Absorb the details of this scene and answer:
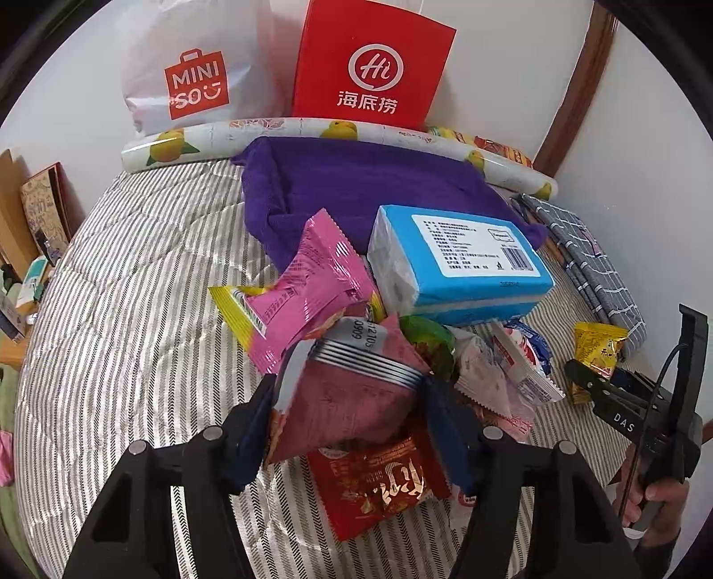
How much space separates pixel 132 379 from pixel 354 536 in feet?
0.553

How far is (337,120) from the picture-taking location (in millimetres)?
319

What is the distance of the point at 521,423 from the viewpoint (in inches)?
5.67

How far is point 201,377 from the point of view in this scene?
152 millimetres

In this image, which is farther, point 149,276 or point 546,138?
point 546,138

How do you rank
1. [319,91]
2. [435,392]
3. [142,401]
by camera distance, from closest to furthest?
[435,392] → [142,401] → [319,91]

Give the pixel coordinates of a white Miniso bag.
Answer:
[192,76]

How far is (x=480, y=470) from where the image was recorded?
0.200ft

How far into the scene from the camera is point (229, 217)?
24.8 cm

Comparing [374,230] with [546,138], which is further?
[546,138]

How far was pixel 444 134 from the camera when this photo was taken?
440 millimetres

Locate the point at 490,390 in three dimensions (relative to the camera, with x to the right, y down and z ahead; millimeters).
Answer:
(85, 50, 147)

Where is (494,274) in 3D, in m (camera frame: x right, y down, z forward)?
(0.105, -0.026, 0.180)

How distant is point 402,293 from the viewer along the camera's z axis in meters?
0.182

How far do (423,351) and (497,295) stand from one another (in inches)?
3.88

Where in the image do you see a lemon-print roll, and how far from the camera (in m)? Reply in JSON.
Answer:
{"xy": [312, 134], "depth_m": 0.318}

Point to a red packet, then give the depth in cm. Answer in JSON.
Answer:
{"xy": [379, 481], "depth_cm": 11.8}

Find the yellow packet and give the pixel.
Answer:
(597, 348)

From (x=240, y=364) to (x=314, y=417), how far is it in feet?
0.293

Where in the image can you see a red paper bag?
(370, 67)

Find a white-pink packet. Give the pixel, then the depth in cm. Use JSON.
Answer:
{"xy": [486, 374], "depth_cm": 15.1}

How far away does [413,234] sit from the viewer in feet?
0.602

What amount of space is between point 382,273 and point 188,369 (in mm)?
158
